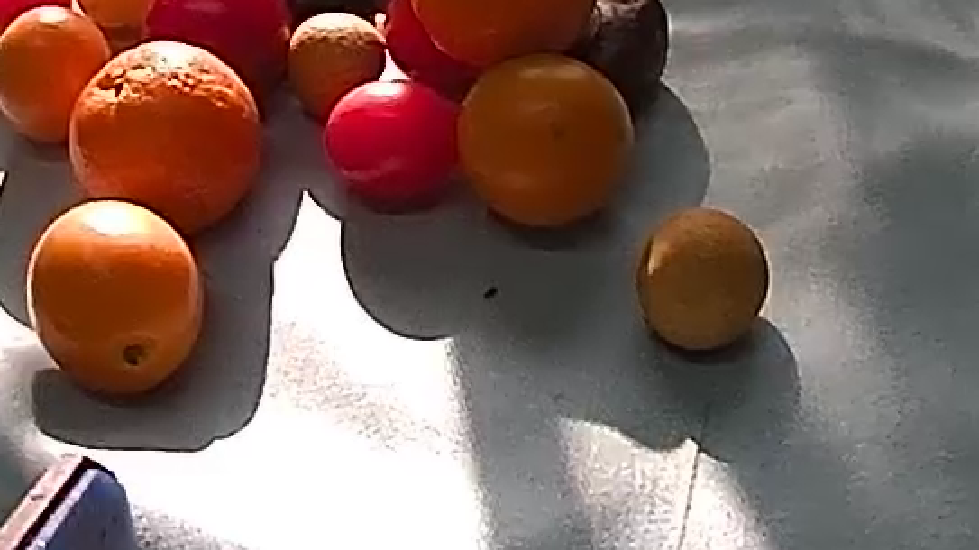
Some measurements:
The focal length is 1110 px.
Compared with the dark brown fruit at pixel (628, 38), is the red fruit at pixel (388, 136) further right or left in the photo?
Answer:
left
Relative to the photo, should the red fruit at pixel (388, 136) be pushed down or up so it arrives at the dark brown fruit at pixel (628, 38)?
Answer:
up
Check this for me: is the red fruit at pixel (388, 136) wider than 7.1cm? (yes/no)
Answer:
no
